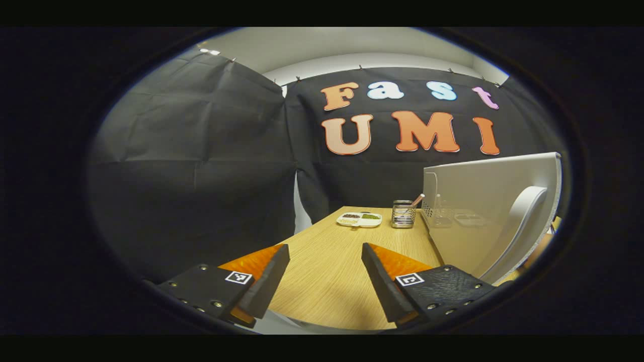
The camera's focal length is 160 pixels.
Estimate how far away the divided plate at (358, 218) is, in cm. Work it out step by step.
True size: about 17.4 cm
Edges: (336, 219), (382, 220)
Apparent size = sqrt((382 - 336)^2 + (220 - 219)^2) = 46 px
Depth = focal length * true size / apparent size = 160 * 17.4 / 46 = 60.5 cm
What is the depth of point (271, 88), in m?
1.114
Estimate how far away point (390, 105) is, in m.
0.826
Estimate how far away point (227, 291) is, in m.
0.052
